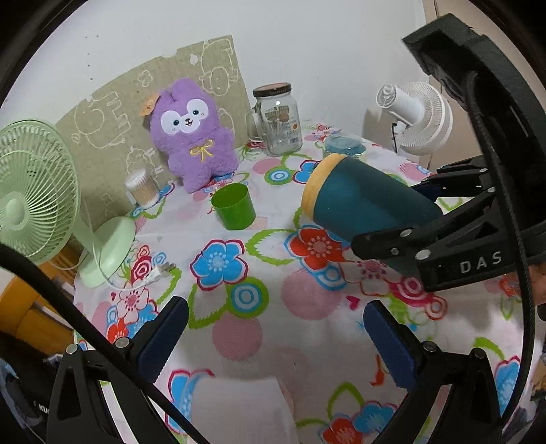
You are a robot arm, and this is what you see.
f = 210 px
Prompt: Which is more compact in actual size, the purple plush or the green cup?
Response: the green cup

Prompt: What 3D move in camera directions (left/right, up/down, forward/back) takes the green cup located at (x=234, y=206) to the position of the purple plush located at (x=194, y=136)?
Response: left 9.1 centimeters, then up 14.1 centimeters, then forward 6.3 centimeters

Prompt: Compared with the green cup, which side is the cotton-swab tub located at (x=141, y=188) on in the image, left or right?
Response: left

